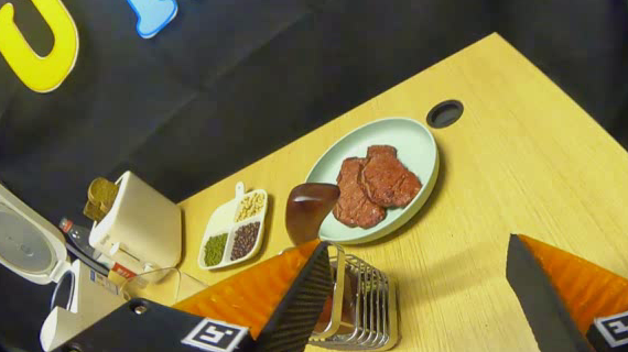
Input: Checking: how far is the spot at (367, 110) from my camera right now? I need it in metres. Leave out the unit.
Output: 0.582
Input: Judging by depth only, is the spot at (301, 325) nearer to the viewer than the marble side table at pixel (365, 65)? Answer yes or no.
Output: Marble side table not visible
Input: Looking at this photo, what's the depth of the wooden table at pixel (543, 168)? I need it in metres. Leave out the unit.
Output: 0.292
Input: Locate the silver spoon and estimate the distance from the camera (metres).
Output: Not visible
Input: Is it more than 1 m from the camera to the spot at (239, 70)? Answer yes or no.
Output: No
